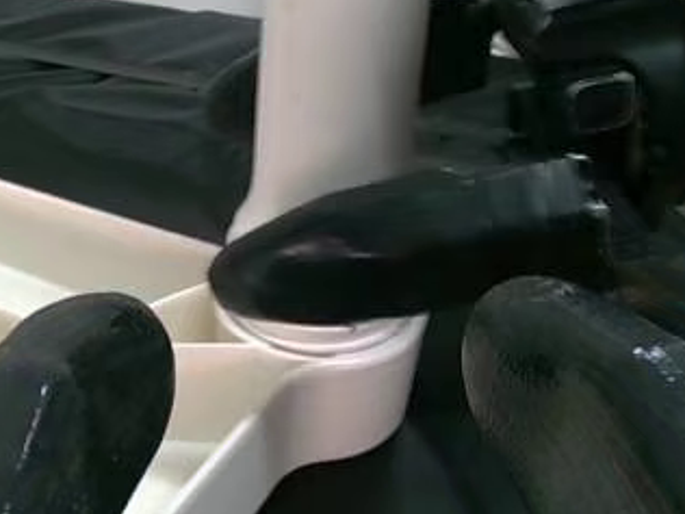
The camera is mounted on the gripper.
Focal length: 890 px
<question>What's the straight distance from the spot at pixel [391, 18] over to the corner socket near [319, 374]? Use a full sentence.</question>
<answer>The spot at pixel [391, 18] and the corner socket near [319, 374] are 7.7 cm apart.</answer>
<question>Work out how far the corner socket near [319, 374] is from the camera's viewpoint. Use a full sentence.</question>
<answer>In this image, the depth of the corner socket near [319, 374] is roughly 19.6 cm.</answer>
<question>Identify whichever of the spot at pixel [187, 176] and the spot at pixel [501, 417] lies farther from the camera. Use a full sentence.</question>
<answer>Comparing the spot at pixel [187, 176] with the spot at pixel [501, 417], the object at greater depth is the spot at pixel [187, 176].</answer>
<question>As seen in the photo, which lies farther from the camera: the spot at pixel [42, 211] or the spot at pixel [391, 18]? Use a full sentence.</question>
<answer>In this photo, of the spot at pixel [42, 211] and the spot at pixel [391, 18], the more distant one is the spot at pixel [42, 211].</answer>
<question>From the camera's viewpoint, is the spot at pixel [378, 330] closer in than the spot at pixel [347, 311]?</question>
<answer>No.</answer>
